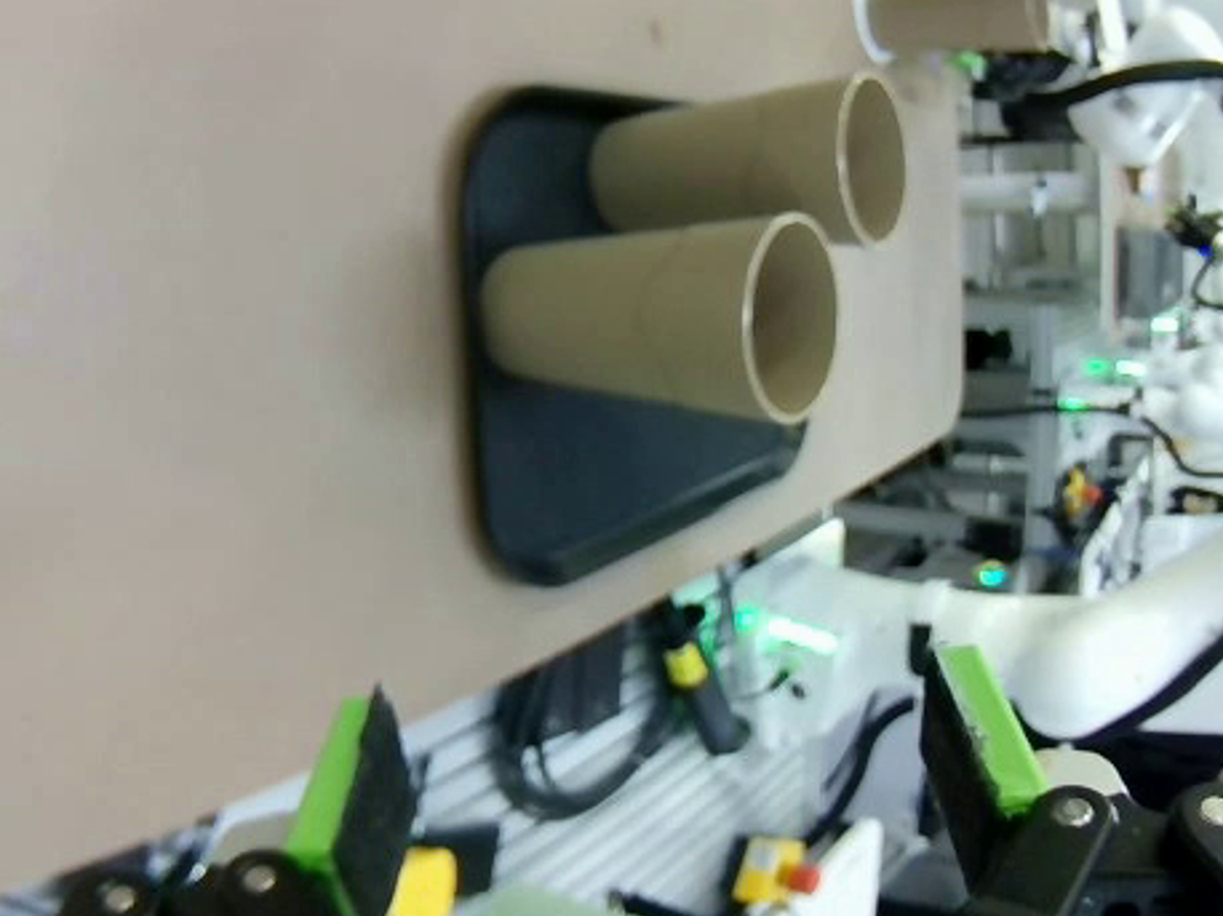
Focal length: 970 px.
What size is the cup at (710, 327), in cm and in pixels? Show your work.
True size ≈ 16.5 cm
Edge pixels: (488, 355), (833, 313)
Apparent size = √((833 - 488)² + (355 - 313)²) = 348 px
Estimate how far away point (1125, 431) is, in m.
2.496
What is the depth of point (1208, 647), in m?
0.730
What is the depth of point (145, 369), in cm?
34.0
